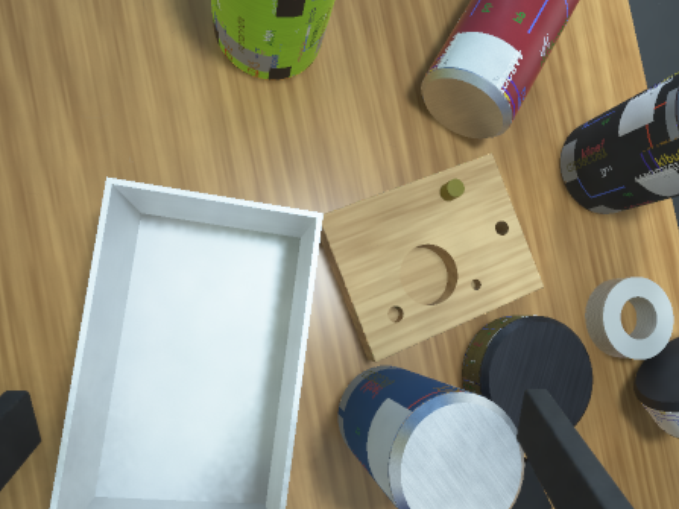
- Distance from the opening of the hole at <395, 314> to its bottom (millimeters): 10
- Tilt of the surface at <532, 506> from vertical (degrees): 90
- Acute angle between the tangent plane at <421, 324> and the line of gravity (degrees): 90
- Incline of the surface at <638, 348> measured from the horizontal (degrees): 0
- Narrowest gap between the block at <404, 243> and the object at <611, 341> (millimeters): 51
